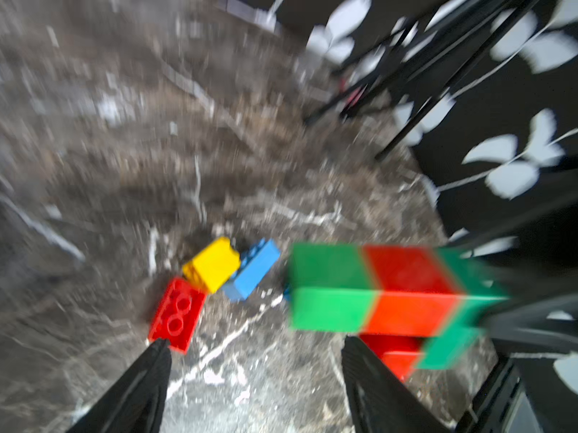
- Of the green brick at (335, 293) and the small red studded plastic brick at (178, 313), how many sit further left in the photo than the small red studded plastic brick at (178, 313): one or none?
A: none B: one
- A
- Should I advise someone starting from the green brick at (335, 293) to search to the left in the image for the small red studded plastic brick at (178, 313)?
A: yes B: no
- A
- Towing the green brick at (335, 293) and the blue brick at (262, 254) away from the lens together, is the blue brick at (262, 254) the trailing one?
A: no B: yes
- A
